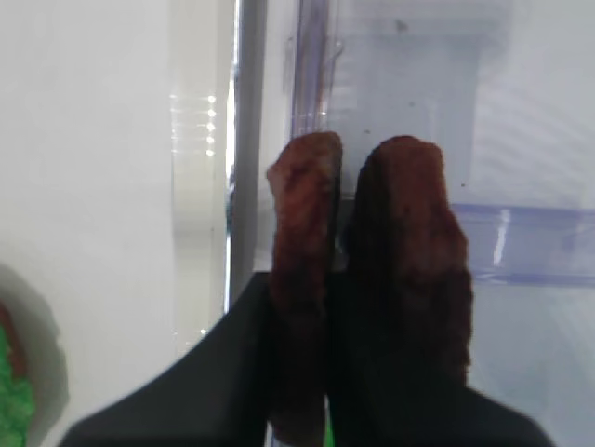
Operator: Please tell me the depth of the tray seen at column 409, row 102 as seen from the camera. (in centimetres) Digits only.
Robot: 18.0
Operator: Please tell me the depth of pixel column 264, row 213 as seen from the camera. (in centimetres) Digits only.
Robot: 18.8
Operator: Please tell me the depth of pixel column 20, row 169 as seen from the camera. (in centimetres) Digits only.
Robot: 17.8
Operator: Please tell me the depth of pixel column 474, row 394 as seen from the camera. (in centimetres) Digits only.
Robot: 6.6
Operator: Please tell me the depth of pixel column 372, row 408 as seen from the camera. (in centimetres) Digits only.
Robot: 6.1
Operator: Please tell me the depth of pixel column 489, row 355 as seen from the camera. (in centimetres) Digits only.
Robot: 20.9
